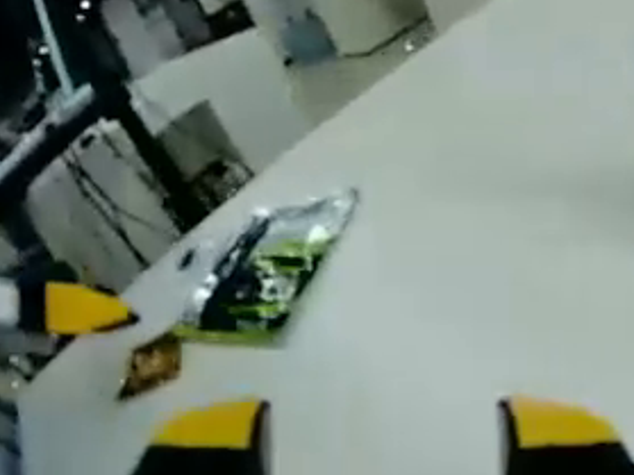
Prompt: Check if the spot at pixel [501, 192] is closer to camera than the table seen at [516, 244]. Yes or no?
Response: no

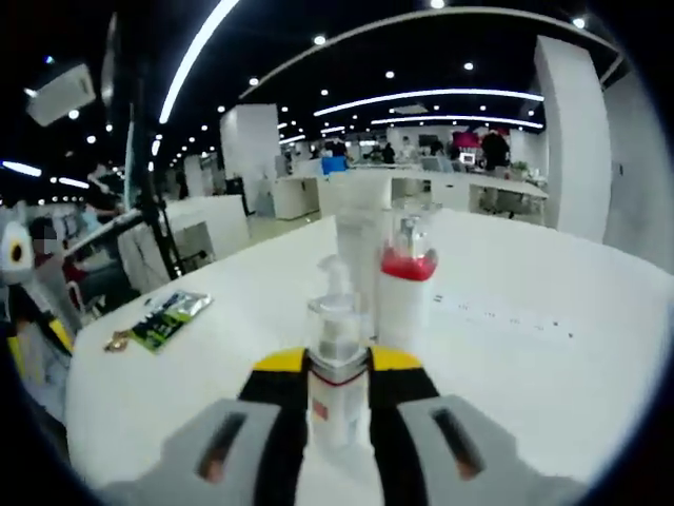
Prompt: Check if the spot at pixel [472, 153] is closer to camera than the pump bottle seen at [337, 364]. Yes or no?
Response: no

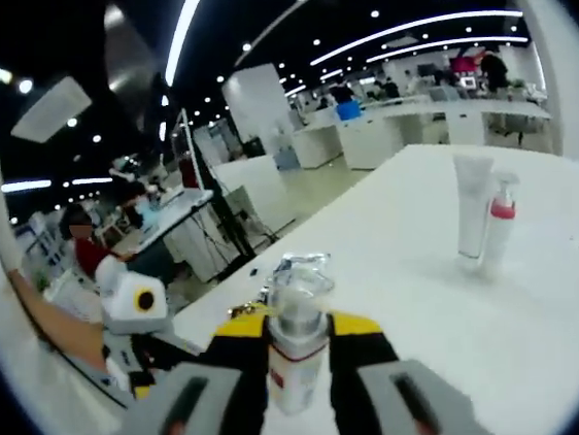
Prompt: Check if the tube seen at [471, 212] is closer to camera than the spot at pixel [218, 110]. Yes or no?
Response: yes

